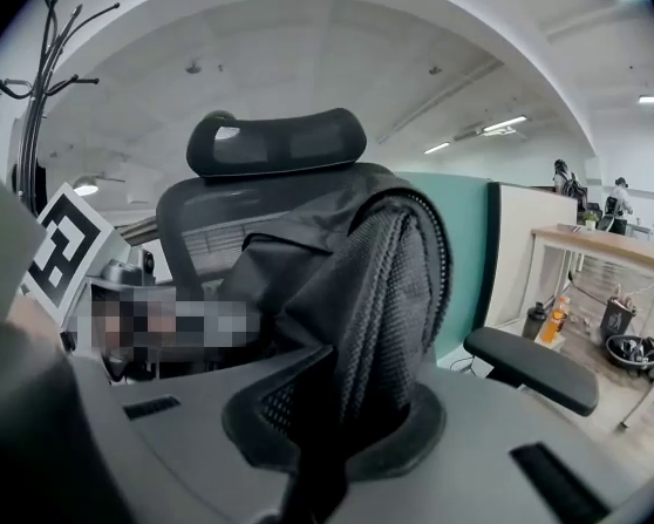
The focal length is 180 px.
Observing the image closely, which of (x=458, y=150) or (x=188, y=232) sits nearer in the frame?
(x=188, y=232)

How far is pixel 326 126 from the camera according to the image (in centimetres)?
33.4

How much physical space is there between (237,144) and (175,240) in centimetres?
22.2

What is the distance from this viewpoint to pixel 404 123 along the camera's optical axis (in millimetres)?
3691

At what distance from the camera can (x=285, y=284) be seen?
0.475ft

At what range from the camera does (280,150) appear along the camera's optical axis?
331 mm

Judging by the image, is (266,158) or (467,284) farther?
(467,284)

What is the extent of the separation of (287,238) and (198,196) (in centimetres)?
28.7

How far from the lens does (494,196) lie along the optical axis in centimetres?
53.1

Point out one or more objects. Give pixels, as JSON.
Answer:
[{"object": "mesh-padded shoulder strap", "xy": [387, 304]}]

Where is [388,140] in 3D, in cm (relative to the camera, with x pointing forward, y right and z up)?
(442.7, 177.3, 361.1)

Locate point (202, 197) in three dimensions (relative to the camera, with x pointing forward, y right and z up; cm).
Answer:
(29.8, -24.5, 12.5)

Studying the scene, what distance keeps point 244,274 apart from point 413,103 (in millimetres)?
4906

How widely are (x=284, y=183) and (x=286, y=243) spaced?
0.25 meters

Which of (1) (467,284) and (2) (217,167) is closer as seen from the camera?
(2) (217,167)

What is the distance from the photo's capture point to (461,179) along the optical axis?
499mm

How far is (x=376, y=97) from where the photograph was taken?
9.398 feet

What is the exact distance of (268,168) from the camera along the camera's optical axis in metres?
0.33
